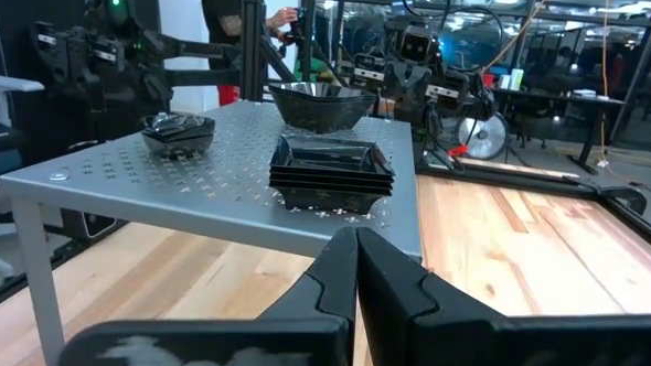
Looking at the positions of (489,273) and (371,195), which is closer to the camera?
(371,195)

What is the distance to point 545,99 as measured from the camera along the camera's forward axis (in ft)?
13.182

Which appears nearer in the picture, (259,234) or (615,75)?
(259,234)

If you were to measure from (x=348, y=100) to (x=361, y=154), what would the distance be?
0.555 ft

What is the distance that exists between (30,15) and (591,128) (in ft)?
16.375

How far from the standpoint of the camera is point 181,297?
13.70 inches

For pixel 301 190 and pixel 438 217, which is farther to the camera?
pixel 438 217

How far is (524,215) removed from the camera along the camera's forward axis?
0.606m

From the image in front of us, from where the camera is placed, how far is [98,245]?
41.5cm

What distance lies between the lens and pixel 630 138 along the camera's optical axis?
13.678 ft

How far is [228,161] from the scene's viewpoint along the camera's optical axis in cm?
25.7

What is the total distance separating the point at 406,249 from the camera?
0.168m

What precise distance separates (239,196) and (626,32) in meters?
4.967

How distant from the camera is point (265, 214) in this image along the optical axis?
0.187 meters

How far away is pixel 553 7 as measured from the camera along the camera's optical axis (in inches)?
144.41

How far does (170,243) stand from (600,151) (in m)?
5.071

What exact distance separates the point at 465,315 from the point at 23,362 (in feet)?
1.126

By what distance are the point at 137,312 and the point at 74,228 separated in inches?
5.66

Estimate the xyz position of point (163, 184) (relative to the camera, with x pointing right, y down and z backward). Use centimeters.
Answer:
(-9.4, 0.1, -21.0)

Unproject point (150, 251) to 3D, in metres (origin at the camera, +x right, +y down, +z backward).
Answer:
(-0.200, 0.079, -0.412)

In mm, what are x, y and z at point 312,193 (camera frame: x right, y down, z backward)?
(-7, 5, -187)

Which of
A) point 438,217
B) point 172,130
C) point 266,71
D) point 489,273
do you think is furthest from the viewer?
point 266,71

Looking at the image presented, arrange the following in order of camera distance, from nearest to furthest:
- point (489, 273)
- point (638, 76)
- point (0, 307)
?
1. point (0, 307)
2. point (489, 273)
3. point (638, 76)
